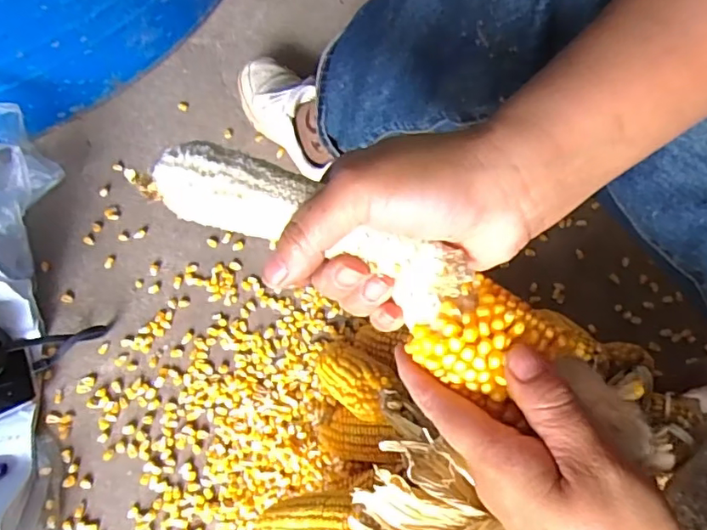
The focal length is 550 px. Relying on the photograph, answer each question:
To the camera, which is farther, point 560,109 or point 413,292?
point 413,292

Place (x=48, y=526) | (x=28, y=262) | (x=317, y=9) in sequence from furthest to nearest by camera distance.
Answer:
(x=317, y=9), (x=28, y=262), (x=48, y=526)

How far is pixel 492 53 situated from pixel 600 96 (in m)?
0.156

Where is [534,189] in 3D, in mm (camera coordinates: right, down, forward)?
(72, -30, 221)

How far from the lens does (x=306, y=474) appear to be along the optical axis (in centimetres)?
58.0

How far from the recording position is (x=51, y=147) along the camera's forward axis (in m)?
0.725

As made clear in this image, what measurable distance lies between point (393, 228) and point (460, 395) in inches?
3.14

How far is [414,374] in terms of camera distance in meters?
0.254

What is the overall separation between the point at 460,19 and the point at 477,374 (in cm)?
25.4

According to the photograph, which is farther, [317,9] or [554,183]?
[317,9]

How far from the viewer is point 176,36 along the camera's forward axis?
78.8 centimetres

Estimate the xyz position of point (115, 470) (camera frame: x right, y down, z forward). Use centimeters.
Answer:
(-25.4, 21.9, 58.9)

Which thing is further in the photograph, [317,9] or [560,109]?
[317,9]

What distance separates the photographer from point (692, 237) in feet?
1.131

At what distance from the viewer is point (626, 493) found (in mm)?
187

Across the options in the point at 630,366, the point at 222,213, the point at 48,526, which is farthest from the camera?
the point at 48,526

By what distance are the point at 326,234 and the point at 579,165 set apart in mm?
107

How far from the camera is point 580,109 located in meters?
0.222

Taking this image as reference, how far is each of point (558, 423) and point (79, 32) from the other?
2.300 feet

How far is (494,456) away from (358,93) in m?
0.361

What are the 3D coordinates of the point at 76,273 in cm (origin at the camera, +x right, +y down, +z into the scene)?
(-33.6, 1.1, 66.9)

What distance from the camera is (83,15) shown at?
654 millimetres

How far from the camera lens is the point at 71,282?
66.5cm
